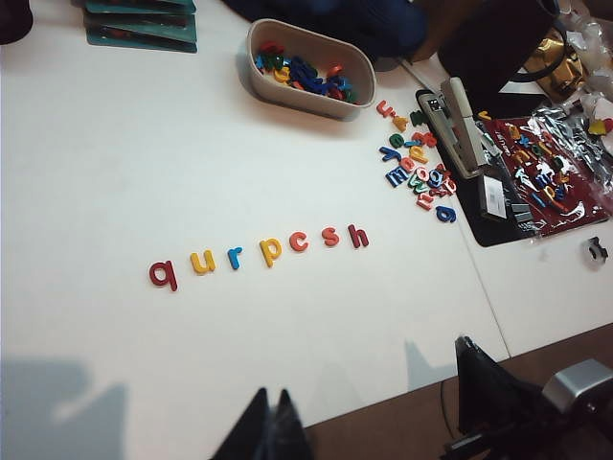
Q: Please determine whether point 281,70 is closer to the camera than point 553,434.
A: no
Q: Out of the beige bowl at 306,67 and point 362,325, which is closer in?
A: point 362,325
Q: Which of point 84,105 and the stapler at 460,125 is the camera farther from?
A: the stapler at 460,125
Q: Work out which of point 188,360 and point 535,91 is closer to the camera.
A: point 188,360
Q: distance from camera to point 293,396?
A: 0.456 metres
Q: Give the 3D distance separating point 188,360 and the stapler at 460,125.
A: 0.525 metres
